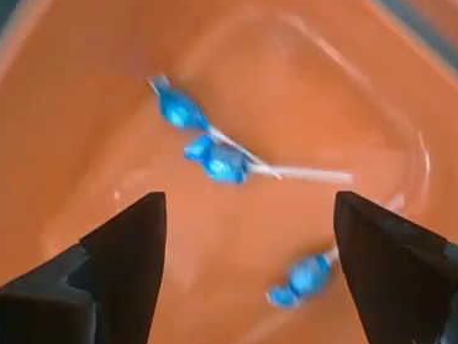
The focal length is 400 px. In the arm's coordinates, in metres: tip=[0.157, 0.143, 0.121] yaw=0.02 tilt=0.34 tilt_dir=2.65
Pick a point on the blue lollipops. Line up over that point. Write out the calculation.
Blue lollipops: pixel (216, 156)
Spot straight below the gripper: (292, 139)
Gap right in the picture ≈ -0.039 m
Gap up in the picture ≈ -0.010 m
Picture right, in the arm's axes = (cos(yaw), sin(yaw)) = (cos(0.02), sin(0.02)) = (1.000, 0.020)
Picture up, in the arm's axes = (-sin(yaw), cos(yaw)) = (-0.020, 1.000)
Move = gap right × picture right + gap up × picture up = -0.039 × (1.000, 0.020) + (-0.010) × (-0.020, 1.000) = (-0.039, -0.011) m
Target = tip + move = (0.157, 0.143) + (-0.039, -0.011) = (0.118, 0.132) m
Distance to move = √((-0.039)² + (-0.011)²) = 0.041 m
Lined up already (within 0.02 m)? 0.041 ≥ 0.02, so no
